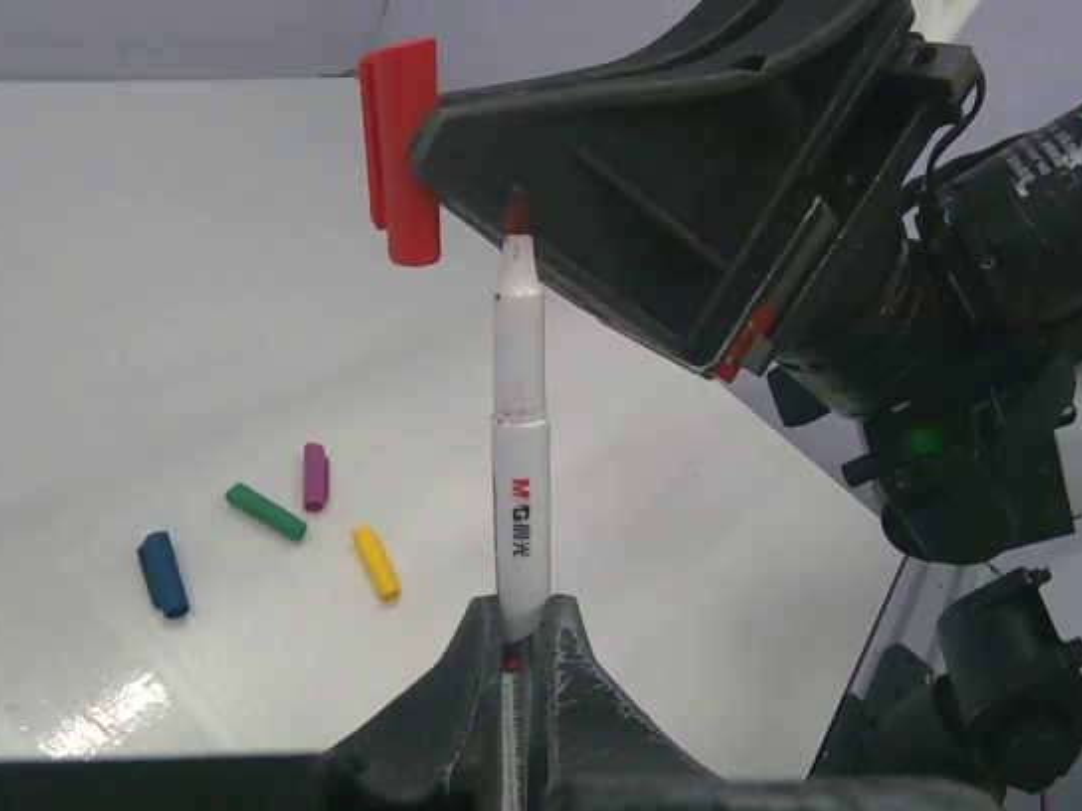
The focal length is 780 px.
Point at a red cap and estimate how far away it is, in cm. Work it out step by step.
Pixel: (398, 150)
Edge pixels: (397, 47), (402, 265)
Span in pixels = sqrt((402 - 397)^2 + (265 - 47)^2) = 218 px
Real span: about 4.0 cm
Depth = focal length * real span / span in pixels = 780 * 4.0 / 218 = 14.3 cm
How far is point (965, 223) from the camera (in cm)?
23.5
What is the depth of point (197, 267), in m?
0.500
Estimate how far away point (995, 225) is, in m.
0.233
